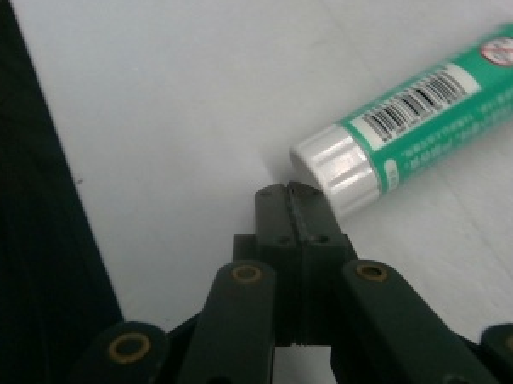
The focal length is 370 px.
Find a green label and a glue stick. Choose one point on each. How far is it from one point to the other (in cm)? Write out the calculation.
Green label: at (466, 96), depth ≈ 9.4 cm
Glue stick: at (362, 155), depth ≈ 9.3 cm
Difference in the image plane ≈ 3.1 cm
Depth difference = 9.4 - 9.3 = 0.1 cm
Total distance = √(difference in the image plane² + depth difference²) = √(3.1² + 0.1²) = 3.1 cm
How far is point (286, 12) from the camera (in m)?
0.135
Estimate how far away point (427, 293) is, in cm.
10.7
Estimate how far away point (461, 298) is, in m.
0.106
